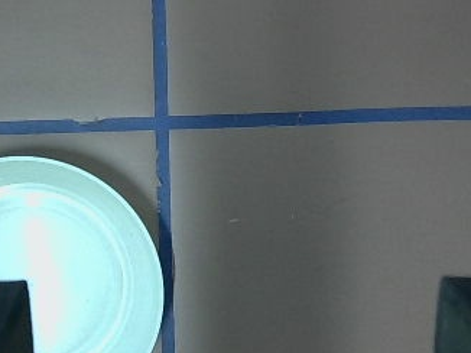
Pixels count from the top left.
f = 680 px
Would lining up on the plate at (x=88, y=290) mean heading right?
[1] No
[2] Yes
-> [1] No
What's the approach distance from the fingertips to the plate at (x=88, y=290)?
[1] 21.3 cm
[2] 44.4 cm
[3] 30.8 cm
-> [3] 30.8 cm
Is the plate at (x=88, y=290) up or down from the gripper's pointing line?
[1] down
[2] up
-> [1] down
